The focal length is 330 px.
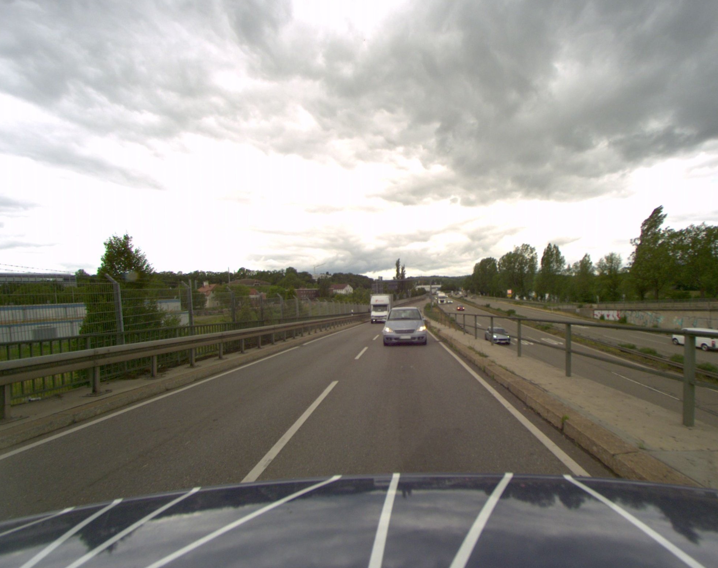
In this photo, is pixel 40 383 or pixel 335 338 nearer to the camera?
pixel 40 383

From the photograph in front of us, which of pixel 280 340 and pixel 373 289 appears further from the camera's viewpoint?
pixel 373 289

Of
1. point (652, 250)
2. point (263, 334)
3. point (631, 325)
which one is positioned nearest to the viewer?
point (263, 334)

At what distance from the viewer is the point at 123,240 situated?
457 inches

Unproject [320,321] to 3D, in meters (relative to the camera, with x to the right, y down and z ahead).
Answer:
(-2.27, 2.40, 21.09)

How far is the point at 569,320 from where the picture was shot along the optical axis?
53.6 m

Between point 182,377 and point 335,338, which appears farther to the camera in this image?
point 335,338

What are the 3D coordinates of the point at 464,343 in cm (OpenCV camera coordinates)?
(411, 232, 1237)

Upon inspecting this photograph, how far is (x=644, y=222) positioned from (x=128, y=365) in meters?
85.3

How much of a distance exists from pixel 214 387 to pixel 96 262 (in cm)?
613

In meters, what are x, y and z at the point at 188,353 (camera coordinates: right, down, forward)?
(-4.08, 1.71, 8.56)

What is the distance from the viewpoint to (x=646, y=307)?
167 ft

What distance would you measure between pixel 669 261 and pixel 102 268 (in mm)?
67609

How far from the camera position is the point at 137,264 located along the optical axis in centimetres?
1170

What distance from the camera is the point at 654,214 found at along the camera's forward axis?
60.5m

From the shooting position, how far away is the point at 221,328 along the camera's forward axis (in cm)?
1146

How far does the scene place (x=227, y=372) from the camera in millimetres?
9214

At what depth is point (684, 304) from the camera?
43.6m

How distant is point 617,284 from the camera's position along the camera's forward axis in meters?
72.4

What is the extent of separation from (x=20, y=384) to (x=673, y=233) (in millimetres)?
69255

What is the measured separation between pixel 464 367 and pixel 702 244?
54827 millimetres

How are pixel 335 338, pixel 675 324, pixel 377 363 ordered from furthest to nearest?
pixel 675 324 > pixel 335 338 > pixel 377 363

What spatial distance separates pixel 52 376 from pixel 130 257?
6.99 meters
